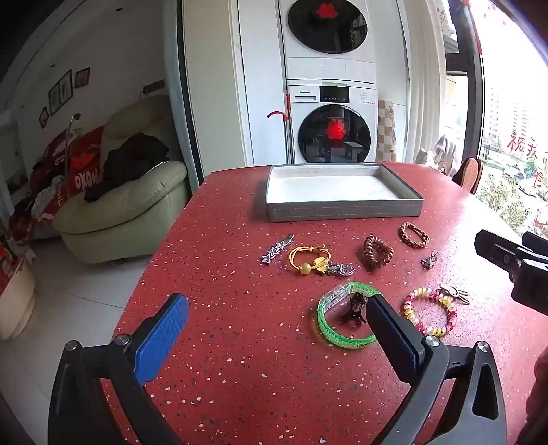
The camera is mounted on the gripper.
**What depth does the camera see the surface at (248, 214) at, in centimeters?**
The depth is 38.7 cm.

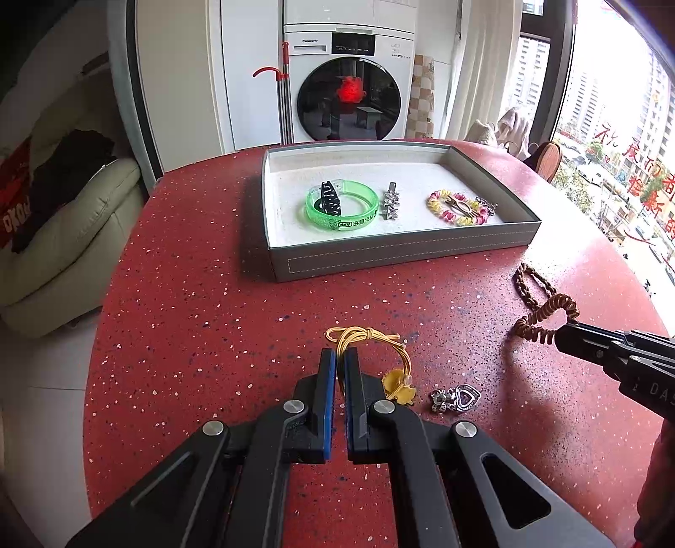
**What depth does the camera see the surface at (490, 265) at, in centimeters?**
The depth is 22.6 cm.

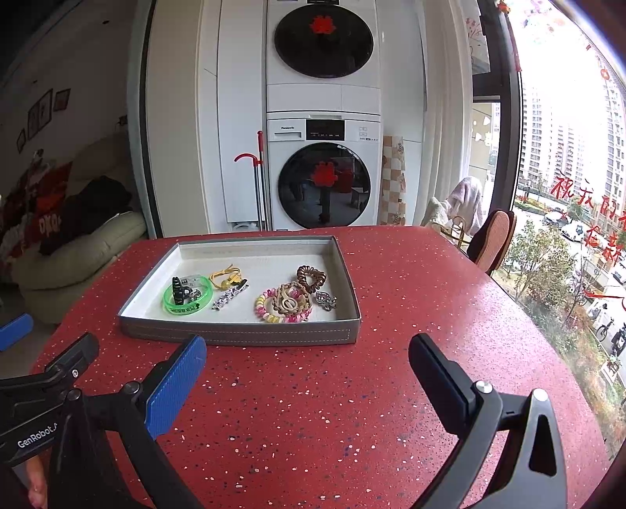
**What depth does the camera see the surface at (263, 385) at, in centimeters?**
The depth is 20.7 cm.

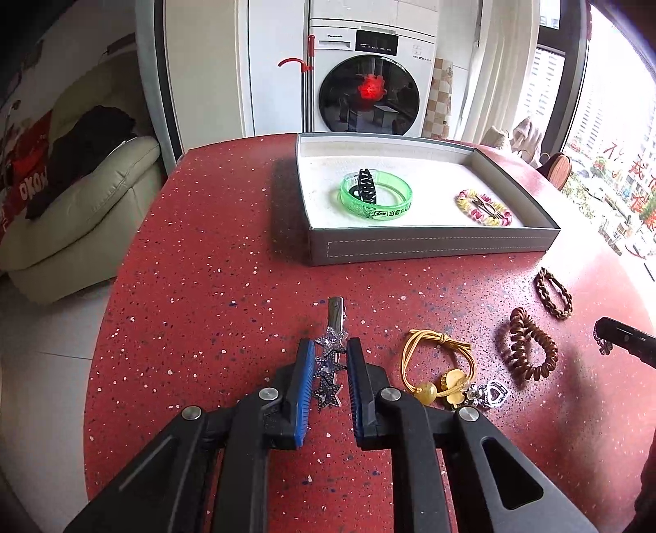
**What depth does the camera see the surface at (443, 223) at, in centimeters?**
The depth is 23.3 cm.

